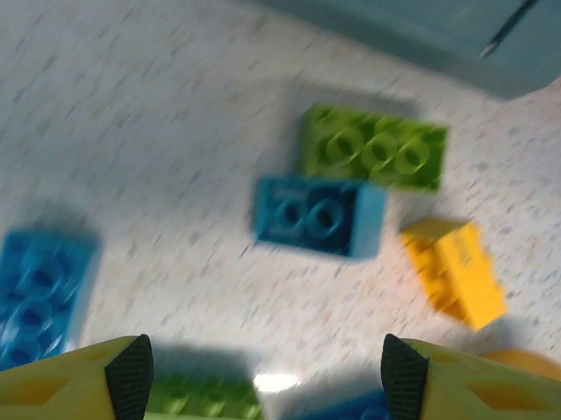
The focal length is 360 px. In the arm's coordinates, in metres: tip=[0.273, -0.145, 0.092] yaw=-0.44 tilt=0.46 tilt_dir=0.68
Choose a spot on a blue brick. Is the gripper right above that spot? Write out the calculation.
Blue brick: pixel (319, 216)
Going straight down, the gripper lands at: (232, 285)
Error right in the image ≈ 0.034 m
Error up in the image ≈ 0.034 m
Image right, in the arm's axes = (cos(yaw), sin(yaw)) = (cos(-0.44), sin(-0.44)) = (0.905, -0.426)
Image up, in the arm's axes = (-sin(yaw), cos(yaw)) = (0.426, 0.905)
Move = error right * image right + error up * image up = 0.034 * (0.905, -0.426) + 0.034 * (0.426, 0.905) = (0.045, 0.016) m
Goal = tip + move = (0.273, -0.145) + (0.045, 0.016) = (0.318, -0.129) m
Length of the move = sqrt(0.045^2 + 0.016^2) = 0.048 m
Lined up (within 0.02 m)? 0.048 >= 0.02, so no
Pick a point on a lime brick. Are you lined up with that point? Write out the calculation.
Lime brick: pixel (375, 147)
Going straight down, the gripper lands at: (232, 285)
Error right in the image ≈ 0.061 m
Error up in the image ≈ 0.064 m
Image right, in the arm's axes = (cos(yaw), sin(yaw)) = (cos(-0.44), sin(-0.44)) = (0.905, -0.426)
Image up, in the arm's axes = (-sin(yaw), cos(yaw)) = (0.426, 0.905)
Move = error right * image right + error up * image up = 0.061 * (0.905, -0.426) + 0.064 * (0.426, 0.905) = (0.082, 0.032) m
Goal = tip + move = (0.273, -0.145) + (0.082, 0.032) = (0.355, -0.113) m
Length of the move = sqrt(0.082^2 + 0.032^2) = 0.088 m
Lined up (within 0.02 m)? 0.088 >= 0.02, so no
